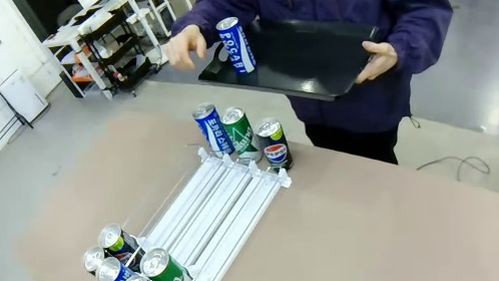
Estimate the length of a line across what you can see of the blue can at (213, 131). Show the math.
True span ≈ 12.5 cm
Edges: (200, 104), (224, 153)
Apparent span = √((224 − 200)² + (153 − 104)²) = 55 px
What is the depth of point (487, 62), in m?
1.949
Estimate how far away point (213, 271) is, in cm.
66.7
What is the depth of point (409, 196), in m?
0.632
